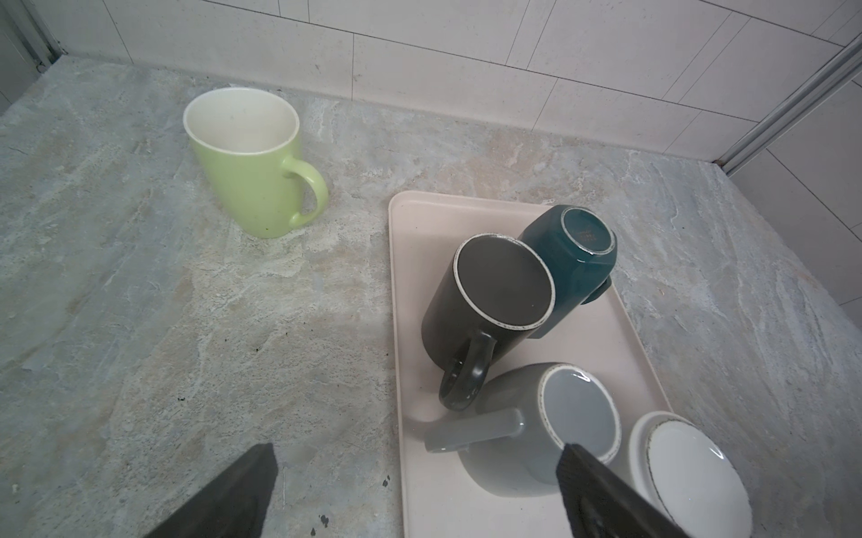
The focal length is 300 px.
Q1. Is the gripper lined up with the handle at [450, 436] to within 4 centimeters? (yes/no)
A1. no

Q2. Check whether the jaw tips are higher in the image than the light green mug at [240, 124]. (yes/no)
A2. no

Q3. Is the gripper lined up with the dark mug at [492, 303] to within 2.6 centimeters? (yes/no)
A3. no

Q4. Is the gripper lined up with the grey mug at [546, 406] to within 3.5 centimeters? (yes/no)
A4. no

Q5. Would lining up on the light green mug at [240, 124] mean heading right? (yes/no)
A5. no

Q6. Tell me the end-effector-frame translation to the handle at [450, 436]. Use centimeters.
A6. 2.0 centimeters to the right, 8.3 centimeters down, 6.9 centimeters forward

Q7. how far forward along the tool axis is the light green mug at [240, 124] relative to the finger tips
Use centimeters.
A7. about 23.7 centimeters

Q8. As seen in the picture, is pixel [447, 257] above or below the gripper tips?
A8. above

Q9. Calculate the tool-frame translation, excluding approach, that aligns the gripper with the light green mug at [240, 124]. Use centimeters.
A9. 15.9 centimeters to the left, 8.4 centimeters up

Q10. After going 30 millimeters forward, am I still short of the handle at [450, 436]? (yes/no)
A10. yes

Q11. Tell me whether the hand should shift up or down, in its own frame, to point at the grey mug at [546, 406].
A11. down

